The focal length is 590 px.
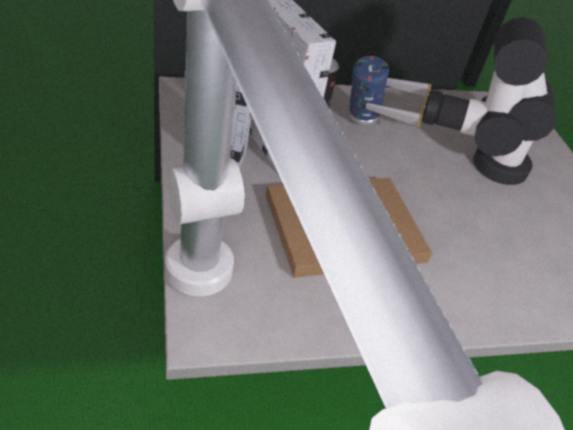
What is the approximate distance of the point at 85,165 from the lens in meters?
2.025

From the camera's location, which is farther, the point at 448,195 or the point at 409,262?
the point at 448,195

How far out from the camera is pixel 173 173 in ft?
2.647

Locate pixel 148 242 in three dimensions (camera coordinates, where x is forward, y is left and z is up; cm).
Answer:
(181.9, 42.3, -8.5)

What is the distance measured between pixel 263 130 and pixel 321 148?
2.64 inches

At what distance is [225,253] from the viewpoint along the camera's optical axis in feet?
3.128

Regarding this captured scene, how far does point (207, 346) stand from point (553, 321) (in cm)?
58.6

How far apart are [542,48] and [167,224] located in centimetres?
74.0

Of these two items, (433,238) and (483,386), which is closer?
(483,386)

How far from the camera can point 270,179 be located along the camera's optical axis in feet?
3.795

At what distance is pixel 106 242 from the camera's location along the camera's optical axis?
1794 mm

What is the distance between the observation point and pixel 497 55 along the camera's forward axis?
1090mm

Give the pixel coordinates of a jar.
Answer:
(368, 88)

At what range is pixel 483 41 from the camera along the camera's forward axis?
2662 mm

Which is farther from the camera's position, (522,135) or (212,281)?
(522,135)

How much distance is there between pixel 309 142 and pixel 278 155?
32mm

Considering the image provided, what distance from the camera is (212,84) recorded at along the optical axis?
694mm

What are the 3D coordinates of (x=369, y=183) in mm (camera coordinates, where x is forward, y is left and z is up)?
(451, -63, 24)
